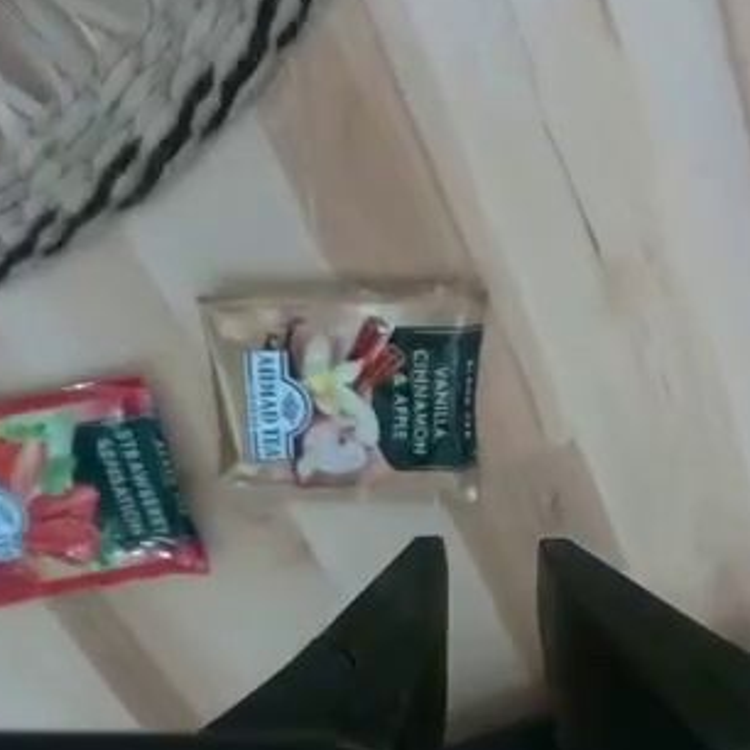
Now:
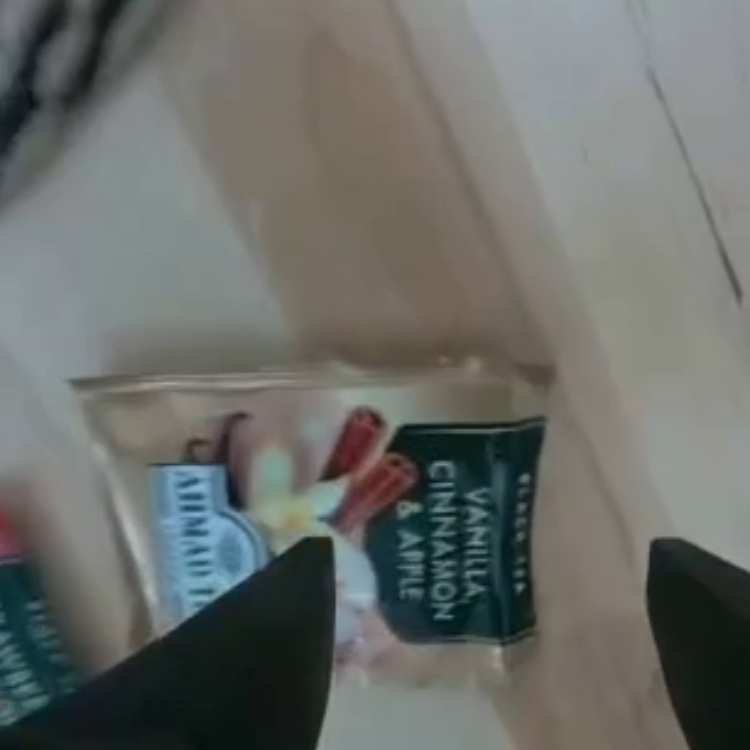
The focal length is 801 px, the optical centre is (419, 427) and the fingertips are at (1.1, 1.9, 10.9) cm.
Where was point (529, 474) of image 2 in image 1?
[473, 360]
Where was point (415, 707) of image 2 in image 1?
[399, 515]
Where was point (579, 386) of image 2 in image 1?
[503, 303]
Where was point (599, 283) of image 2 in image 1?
[515, 243]
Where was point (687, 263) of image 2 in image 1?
[567, 232]
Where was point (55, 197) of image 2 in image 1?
[192, 187]
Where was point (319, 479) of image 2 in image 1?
[346, 360]
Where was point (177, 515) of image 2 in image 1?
[257, 383]
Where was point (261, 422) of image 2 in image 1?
[311, 324]
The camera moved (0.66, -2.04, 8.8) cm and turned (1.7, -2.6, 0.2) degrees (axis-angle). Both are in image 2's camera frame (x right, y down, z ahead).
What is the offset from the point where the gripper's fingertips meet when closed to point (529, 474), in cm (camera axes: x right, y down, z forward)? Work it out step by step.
Match in image 1: (473, 360)
Lens distortion: small
With the camera's turn undone = (473, 360) rotated by (-1.7, 2.6, -0.2) degrees = (509, 383)
Shift in y = 383 - 474 = -91 px
Pixels from centre = 383 - 427 = -44 px
Depth = (focal length * move down - pixels from centre * move ahead) / shift = (801 * (-2.04) - (-44) * 8.8) / (-91) = (-1634.04 - (-387.2)) / (-91) = -1246.84 / (-91) = 13.7 cm
Right of the camera = (x - centre x) * depth / focal length = (529 - 419) * 13.7 / 801 = 1.9 cm
Down from the camera = (y - centre y) * depth / focal length = (474 - 427) * 13.7 / 801 = 0.8 cm
Offset = (right, down, depth) - fingertips = (1.9, 0.8, 13.7) - (1.1, 1.9, 10.9) = (0.8, -1.1, 2.8) cm
Is that point where the fingertips would close? no
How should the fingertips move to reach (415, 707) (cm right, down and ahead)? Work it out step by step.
Match in image 1: (399, 515)
Lens distortion: small
With the camera's turn undone = (399, 515) rotated by (-1.7, 2.6, -0.2) degrees = (436, 539)
Shift in y = 539 - 707 = -168 px
Pixels from centre = 539 - 427 = 112 px
Depth = (focal length * move down - pixels from centre * move ahead) / shift = (801 * (-2.04) - 112 * 8.8) / (-168) = (-1634.04 - 985.6) / (-168) = -2619.64 / (-168) = 15.6 cm
Right of the camera = (x - centre x) * depth / focal length = (415 - 419) * 15.6 / 801 = -0.1 cm
Down from the camera = (y - centre y) * depth / focal length = (707 - 427) * 15.6 / 801 = 5.5 cm
Offset = (right, down, depth) - fingertips = (-0.1, 5.5, 15.6) - (1.1, 1.9, 10.9) = (-1.2, 3.6, 4.7) cm
Is that point where the fingertips would close? no
